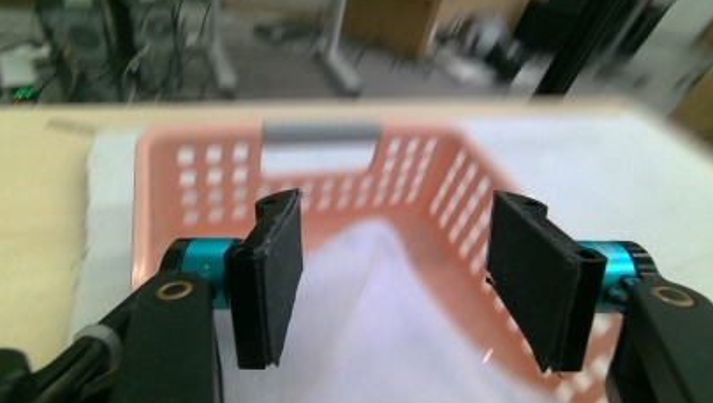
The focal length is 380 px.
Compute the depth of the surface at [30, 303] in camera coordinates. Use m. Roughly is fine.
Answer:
The camera is 0.23 metres from the surface at [30, 303].
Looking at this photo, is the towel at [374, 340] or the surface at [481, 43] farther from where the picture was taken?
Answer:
I'd go with the surface at [481, 43].
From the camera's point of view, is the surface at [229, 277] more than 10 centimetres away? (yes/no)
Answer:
no
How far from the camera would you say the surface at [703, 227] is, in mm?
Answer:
It's 427 millimetres away.
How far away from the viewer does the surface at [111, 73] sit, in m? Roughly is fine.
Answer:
Its depth is about 1.27 metres.
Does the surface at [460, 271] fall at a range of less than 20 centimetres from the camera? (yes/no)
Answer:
no
